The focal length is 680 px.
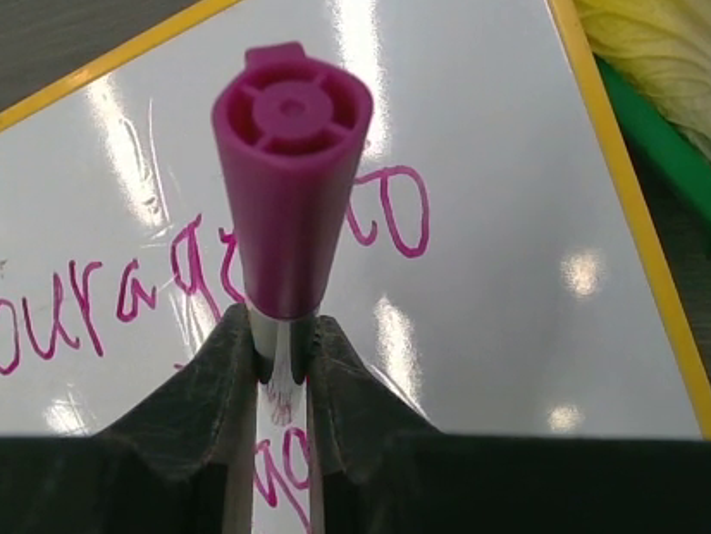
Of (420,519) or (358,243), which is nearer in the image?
(420,519)

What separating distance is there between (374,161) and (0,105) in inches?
18.11

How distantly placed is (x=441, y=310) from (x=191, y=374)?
0.114 meters

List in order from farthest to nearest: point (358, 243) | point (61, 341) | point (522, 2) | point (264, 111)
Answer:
point (61, 341) > point (358, 243) > point (522, 2) > point (264, 111)

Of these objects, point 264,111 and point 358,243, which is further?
point 358,243

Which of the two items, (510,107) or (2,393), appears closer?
(510,107)

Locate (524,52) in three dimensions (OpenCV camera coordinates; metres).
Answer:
(0.045, -0.057, 0.183)

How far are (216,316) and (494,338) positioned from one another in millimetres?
90

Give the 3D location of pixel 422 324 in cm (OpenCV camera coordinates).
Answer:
(2.0, 1.7, 20.6)

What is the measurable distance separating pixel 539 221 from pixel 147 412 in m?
0.134

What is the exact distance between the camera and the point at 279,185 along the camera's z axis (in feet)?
0.202

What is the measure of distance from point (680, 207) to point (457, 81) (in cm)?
15.8

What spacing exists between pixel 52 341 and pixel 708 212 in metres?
0.236

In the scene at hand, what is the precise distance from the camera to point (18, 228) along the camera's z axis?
237mm

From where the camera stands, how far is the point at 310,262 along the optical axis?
0.079 metres

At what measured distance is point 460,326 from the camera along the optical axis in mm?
203

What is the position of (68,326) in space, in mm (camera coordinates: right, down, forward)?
(-106, 22, 241)

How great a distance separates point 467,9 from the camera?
0.184 metres

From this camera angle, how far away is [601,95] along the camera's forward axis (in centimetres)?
18.1

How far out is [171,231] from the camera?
8.72 inches

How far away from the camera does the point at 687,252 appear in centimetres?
29.2

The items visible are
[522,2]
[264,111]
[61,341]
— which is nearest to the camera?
[264,111]

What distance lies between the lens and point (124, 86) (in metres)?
0.213
